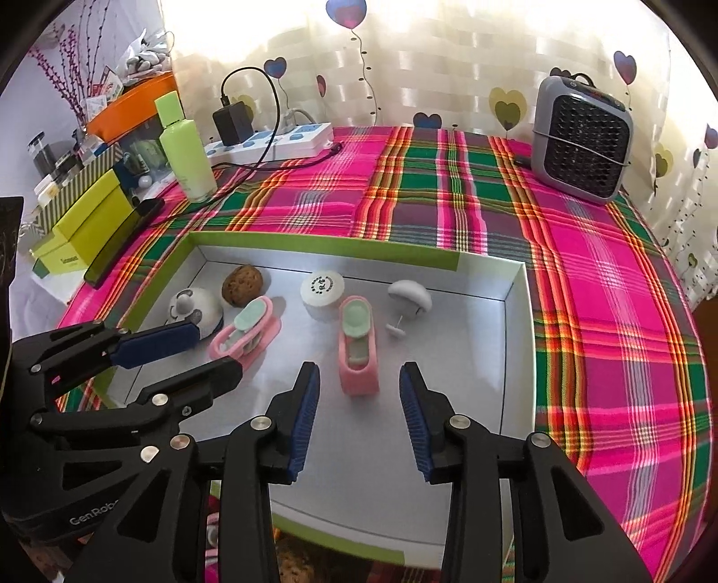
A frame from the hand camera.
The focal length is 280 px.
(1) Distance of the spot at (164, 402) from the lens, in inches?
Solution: ~3.2 in
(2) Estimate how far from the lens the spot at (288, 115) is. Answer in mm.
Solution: ~331 mm
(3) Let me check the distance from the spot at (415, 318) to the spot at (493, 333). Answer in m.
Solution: ~0.047 m
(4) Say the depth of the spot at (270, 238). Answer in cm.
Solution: ~17.1 cm
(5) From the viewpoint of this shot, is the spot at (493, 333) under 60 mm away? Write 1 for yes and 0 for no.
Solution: 0
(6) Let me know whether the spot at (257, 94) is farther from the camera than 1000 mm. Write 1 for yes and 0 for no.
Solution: 0
